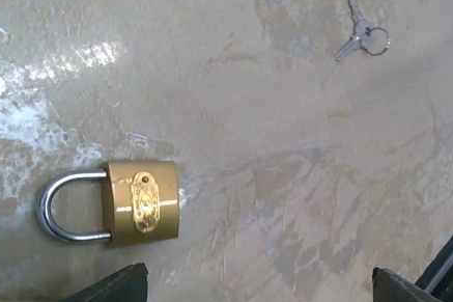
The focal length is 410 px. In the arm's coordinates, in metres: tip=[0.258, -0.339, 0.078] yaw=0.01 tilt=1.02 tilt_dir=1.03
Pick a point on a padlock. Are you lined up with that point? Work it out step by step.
Padlock: pixel (139, 190)
Where the gripper would land if it went straight down: (169, 255)
Gap right in the image ≈ -0.022 m
Gap up in the image ≈ 0.032 m
Image right, in the arm's axes = (cos(yaw), sin(yaw)) = (cos(0.01), sin(0.01)) = (1.000, 0.010)
Image up, in the arm's axes = (-sin(yaw), cos(yaw)) = (-0.010, 1.000)
Move = gap right × image right + gap up × image up = -0.022 × (1.000, 0.010) + 0.032 × (-0.010, 1.000) = (-0.022, 0.032) m
Target = tip + move = (0.258, -0.339) + (-0.022, 0.032) = (0.236, -0.307) m
Length of the move = √((-0.022)² + 0.032²) = 0.039 m
Lined up (within 0.02 m)? 0.039 ≥ 0.02, so no
